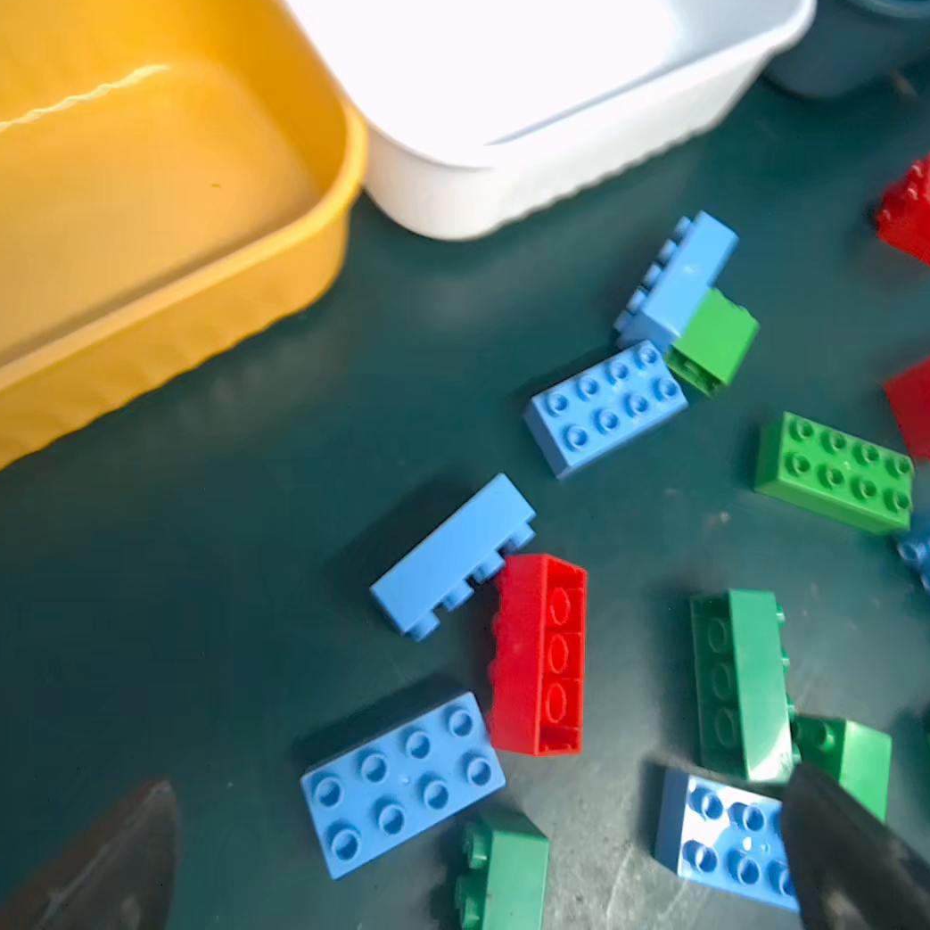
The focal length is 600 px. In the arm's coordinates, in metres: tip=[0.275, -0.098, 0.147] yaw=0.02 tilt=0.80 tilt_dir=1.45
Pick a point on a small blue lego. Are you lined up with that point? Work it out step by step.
Small blue lego: at (415, 776)
Where the gripper would land, going straight down: (422, 719)
Gap right in the image ≈ -0.002 m
Gap up in the image ≈ -0.017 m
Image right, in the arm's axes = (cos(yaw), sin(yaw)) = (cos(0.02), sin(0.02)) = (1.000, 0.020)
Image up, in the arm's axes = (-sin(yaw), cos(yaw)) = (-0.020, 1.000)
Move = gap right × image right + gap up × image up = -0.002 × (1.000, 0.020) + (-0.017) × (-0.020, 1.000) = (-0.002, -0.017) m
New position = tip + move = (0.275, -0.098) + (-0.002, -0.017) = (0.273, -0.115) m
Length of the move = √((-0.002)² + (-0.017)²) = 0.017 m
Lined up (within 0.02 m)? 0.017 < 0.02, so yes
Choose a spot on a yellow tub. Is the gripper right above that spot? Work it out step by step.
Yellow tub: at (0, 152)
Where the gripper would land, going straight down: (422, 719)
Gap right in the image ≈ -0.186 m
Gap up in the image ≈ 0.215 m
Image right, in the arm's axes = (cos(yaw), sin(yaw)) = (cos(0.02), sin(0.02)) = (1.000, 0.020)
Image up, in the arm's axes = (-sin(yaw), cos(yaw)) = (-0.020, 1.000)
Move = gap right × image right + gap up × image up = -0.186 × (1.000, 0.020) + 0.215 × (-0.020, 1.000) = (-0.190, 0.211) m
New position = tip + move = (0.275, -0.098) + (-0.190, 0.211) = (0.085, 0.113) m
Length of the move = √((-0.190)² + 0.211²) = 0.284 m
Lined up (within 0.02 m)? 0.284 ≥ 0.02, so no
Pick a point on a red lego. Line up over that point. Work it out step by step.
Red lego: at (540, 620)
Where the gripper would land, going straight down: (422, 719)
Gap right in the image ≈ 0.041 m
Gap up in the image ≈ 0.030 m
Image right, in the arm's axes = (cos(yaw), sin(yaw)) = (cos(0.02), sin(0.02)) = (1.000, 0.020)
Image up, in the arm's axes = (-sin(yaw), cos(yaw)) = (-0.020, 1.000)
Move = gap right × image right + gap up × image up = 0.041 × (1.000, 0.020) + 0.030 × (-0.020, 1.000) = (0.040, 0.031) m
New position = tip + move = (0.275, -0.098) + (0.040, 0.031) = (0.315, -0.067) m
Length of the move = √(0.040² + 0.031²) = 0.051 m
Lined up before the move (within 0.02 m)? 0.051 ≥ 0.02, so no
